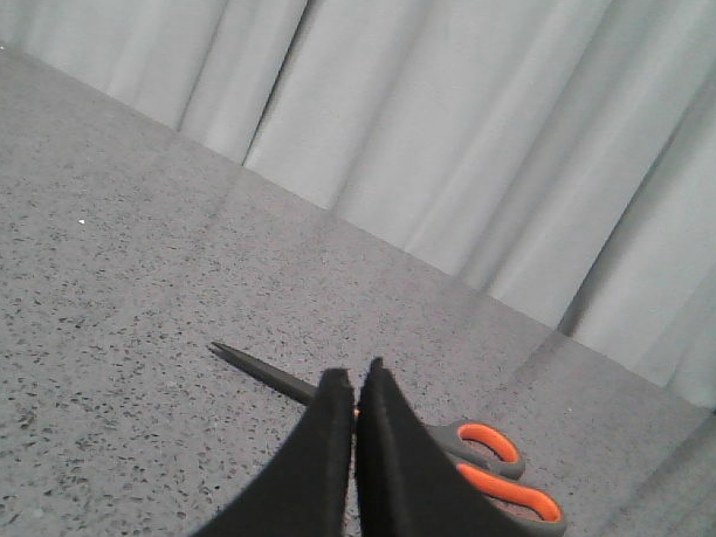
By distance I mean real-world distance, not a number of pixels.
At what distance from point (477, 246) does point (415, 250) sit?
70 millimetres

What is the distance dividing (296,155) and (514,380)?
0.997ft

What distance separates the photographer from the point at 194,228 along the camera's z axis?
1.317ft

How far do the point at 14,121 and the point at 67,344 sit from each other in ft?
0.802

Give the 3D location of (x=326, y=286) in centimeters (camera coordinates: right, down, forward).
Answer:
(-2.3, 1.3, 43.3)

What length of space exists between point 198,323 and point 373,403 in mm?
223

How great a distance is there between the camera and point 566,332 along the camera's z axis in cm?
67.9

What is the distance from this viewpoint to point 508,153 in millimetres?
583

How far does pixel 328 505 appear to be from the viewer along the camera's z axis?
0.229 ft

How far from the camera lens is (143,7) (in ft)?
1.762

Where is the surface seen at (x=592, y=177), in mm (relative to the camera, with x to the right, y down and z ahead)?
(238, -93, 586)

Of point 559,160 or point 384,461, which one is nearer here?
point 384,461

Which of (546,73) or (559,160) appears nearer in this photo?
(546,73)

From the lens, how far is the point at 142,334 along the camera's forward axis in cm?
27.2

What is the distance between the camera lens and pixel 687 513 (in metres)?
0.411

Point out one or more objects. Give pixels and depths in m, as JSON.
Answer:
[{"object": "scissors", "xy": [508, 484], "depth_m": 0.306}]

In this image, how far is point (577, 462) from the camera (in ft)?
1.289

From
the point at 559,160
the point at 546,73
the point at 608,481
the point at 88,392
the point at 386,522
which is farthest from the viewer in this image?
the point at 559,160
